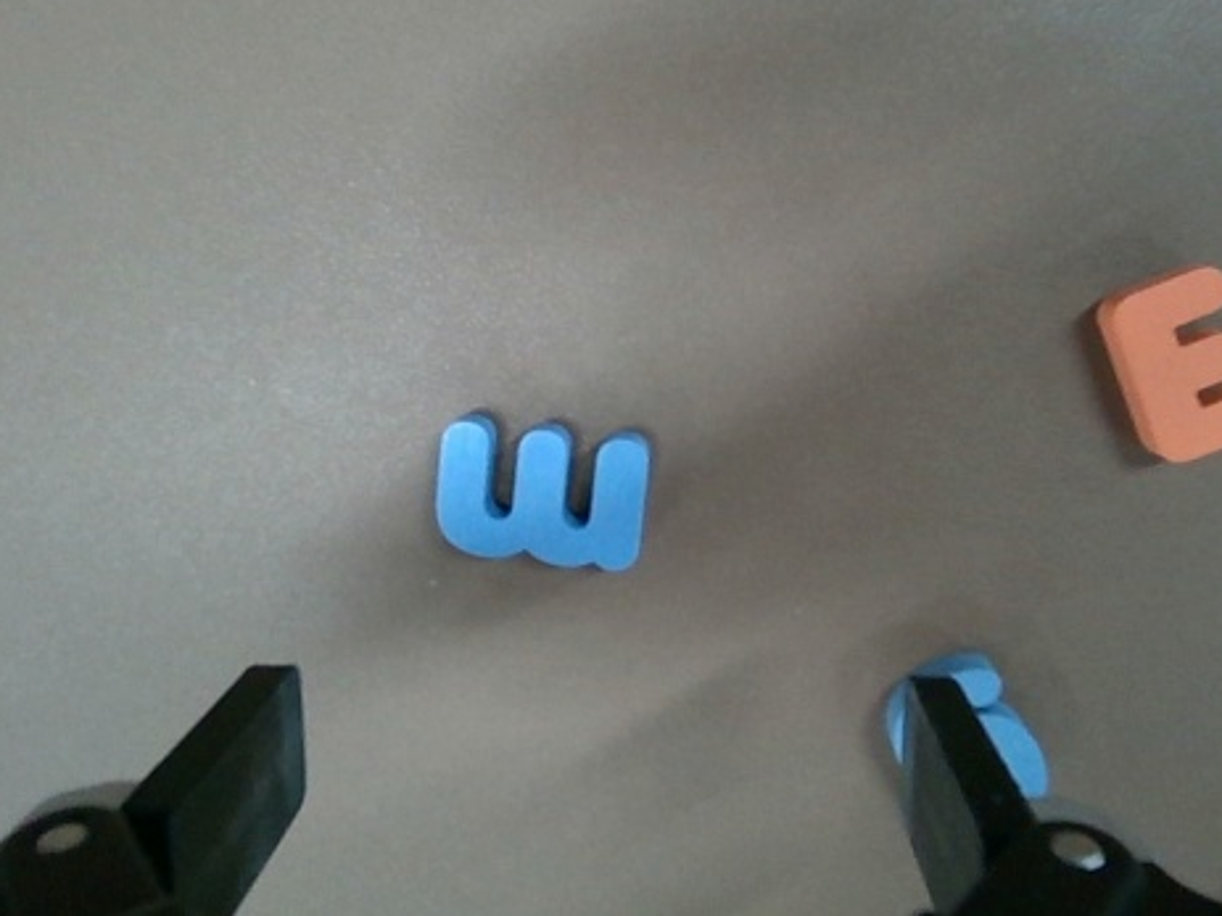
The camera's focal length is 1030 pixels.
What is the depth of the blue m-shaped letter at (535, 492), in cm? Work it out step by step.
Physical size ≈ 3.7 cm
Edge pixels: (437, 482), (644, 505)
Size in pixels = √((644 - 437)² + (505 - 482)²) = 208 px
Distance = focal length × physical size / size in pixels = 1030 × 3.7 / 208 = 18.3 cm
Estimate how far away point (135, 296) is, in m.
0.185
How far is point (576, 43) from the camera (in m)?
0.179
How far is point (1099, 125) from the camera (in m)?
0.179
